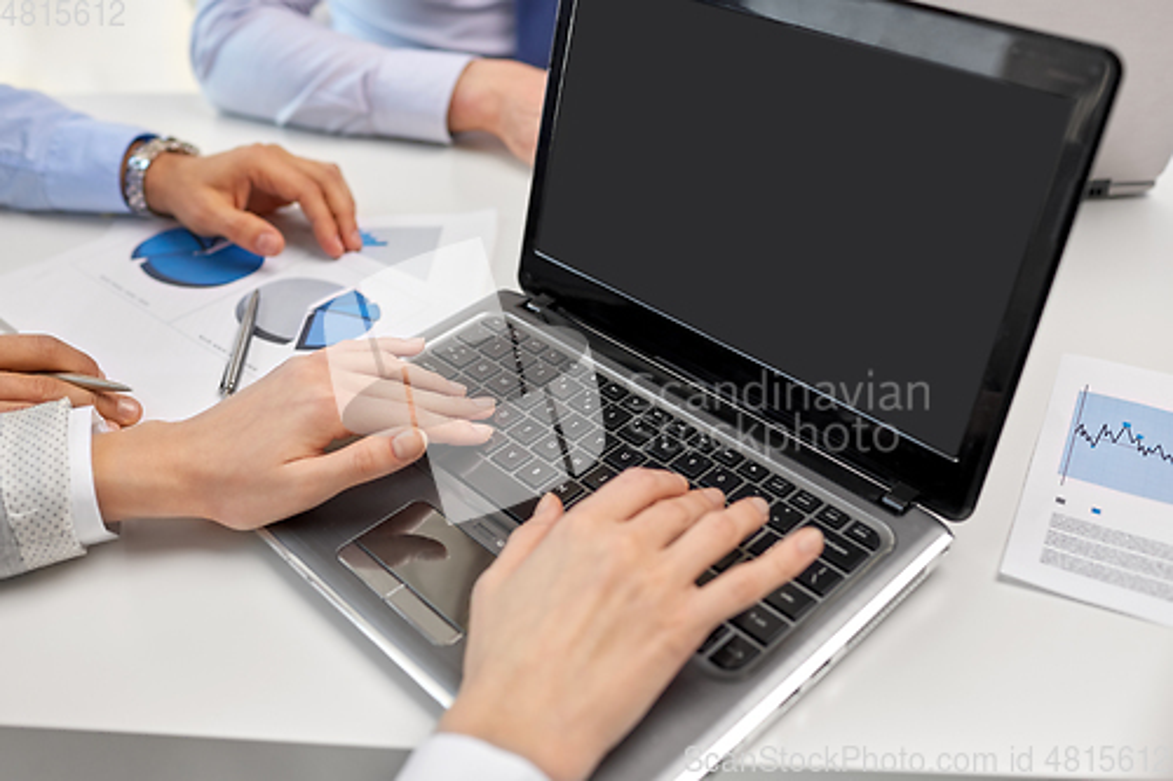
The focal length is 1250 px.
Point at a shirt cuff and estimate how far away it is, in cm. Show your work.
Position in the image: (85, 479)
Edge pixels: (80, 409), (90, 545)
Apparent size = sqrt((90 - 80)^2 + (545 - 409)^2) = 136 px
True size ≈ 7.6 cm
Distance from the camera = focal length * true size / apparent size = 1250 * 7.6 / 136 = 69.9 cm
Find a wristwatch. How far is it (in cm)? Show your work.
Position in the image: (144, 165)
Edge pixels: (127, 205), (172, 139)
Apparent size = sqrt((172 - 127)^2 + (205 - 139)^2) = 80 px
True size ≈ 6.3 cm
Distance from the camera = focal length * true size / apparent size = 1250 * 6.3 / 80 = 98.4 cm
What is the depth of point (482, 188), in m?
1.06
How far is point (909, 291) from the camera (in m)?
0.66
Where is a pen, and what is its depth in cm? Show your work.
Position in the image: (240, 348)
Edge pixels: (226, 397), (256, 291)
Apparent size = sqrt((256 - 226)^2 + (397 - 291)^2) = 110 px
True size ≈ 7.3 cm
Distance from the camera = focal length * true size / apparent size = 1250 * 7.3 / 110 = 83.0 cm
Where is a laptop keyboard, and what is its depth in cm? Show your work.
Position in the image: (615, 437)
Edge pixels: (432, 348), (841, 587)
Apparent size = sqrt((841 - 432)^2 + (587 - 348)^2) = 474 px
True size ≈ 27.4 cm
Distance from the camera = focal length * true size / apparent size = 1250 * 27.4 / 474 = 72.3 cm
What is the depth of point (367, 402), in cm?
73.3
